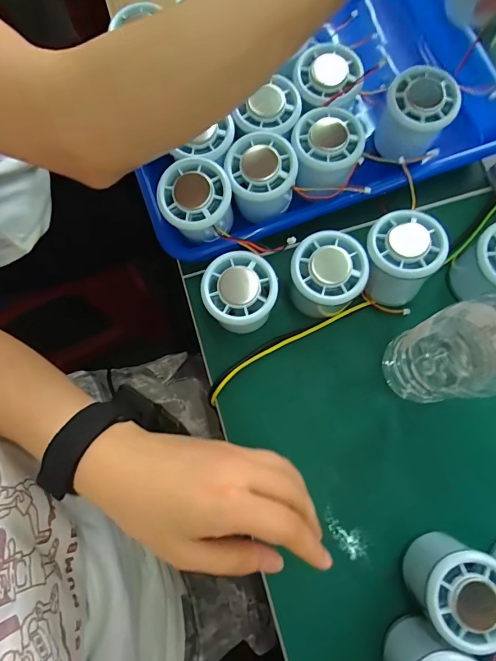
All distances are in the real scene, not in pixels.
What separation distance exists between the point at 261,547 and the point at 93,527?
0.204 metres

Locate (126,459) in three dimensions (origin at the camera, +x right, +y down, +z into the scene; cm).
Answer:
(-7.4, 7.8, 24.3)

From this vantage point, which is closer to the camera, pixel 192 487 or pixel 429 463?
pixel 192 487

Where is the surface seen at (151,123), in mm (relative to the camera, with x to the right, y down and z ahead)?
(-55, -119, 230)

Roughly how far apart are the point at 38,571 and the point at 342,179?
0.367 m

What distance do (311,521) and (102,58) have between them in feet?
0.955

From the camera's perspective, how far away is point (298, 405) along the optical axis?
0.333 m

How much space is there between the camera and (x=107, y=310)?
86.5cm

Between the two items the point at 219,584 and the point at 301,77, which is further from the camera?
the point at 219,584

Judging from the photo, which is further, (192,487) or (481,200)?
(481,200)

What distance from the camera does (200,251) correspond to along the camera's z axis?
0.333 m

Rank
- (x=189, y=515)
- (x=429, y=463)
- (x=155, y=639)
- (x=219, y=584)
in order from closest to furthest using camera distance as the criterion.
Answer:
(x=189, y=515)
(x=429, y=463)
(x=155, y=639)
(x=219, y=584)

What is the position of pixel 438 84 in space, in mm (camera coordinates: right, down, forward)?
(151, -196, 318)

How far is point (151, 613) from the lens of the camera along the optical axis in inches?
16.55

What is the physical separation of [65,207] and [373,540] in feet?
2.078

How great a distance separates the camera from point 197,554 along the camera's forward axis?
0.232 metres

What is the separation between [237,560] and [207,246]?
229mm

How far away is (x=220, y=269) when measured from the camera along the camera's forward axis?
0.305 m

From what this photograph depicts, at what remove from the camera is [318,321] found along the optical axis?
0.343 metres

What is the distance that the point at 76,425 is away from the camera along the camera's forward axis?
251mm

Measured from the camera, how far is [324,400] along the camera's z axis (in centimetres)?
33.5

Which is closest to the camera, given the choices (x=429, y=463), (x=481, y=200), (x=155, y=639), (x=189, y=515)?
(x=189, y=515)

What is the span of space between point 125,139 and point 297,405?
0.753 feet
